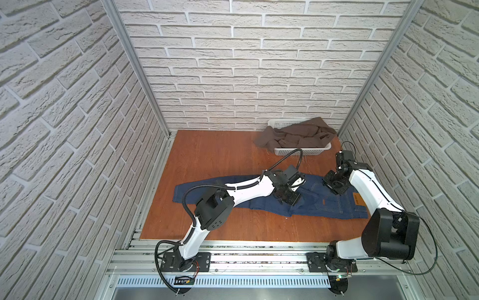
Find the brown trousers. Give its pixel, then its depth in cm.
(314, 132), 115.0 cm
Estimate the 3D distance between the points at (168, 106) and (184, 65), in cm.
30.1
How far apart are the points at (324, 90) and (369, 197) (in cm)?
72.5
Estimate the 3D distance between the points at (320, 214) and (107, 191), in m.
0.945
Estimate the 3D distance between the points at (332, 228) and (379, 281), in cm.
24.2
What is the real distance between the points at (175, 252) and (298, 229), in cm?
53.6
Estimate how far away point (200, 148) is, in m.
1.161
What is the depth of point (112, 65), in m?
0.747
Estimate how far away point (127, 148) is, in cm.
84.5
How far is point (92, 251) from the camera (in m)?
0.657
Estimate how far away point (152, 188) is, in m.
0.996
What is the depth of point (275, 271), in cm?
74.7
